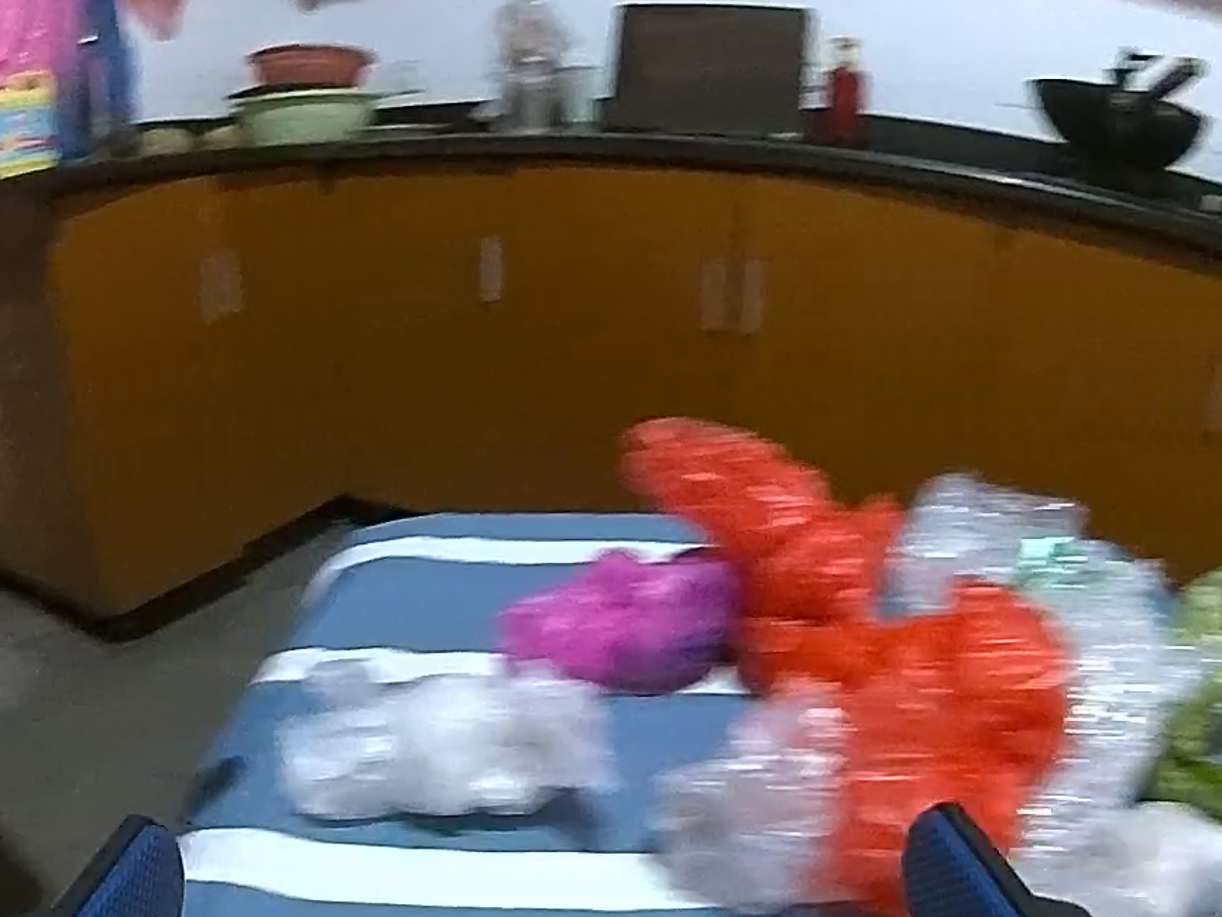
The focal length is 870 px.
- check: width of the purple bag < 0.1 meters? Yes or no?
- yes
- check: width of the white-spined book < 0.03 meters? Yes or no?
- I can't spot any white-spined book.
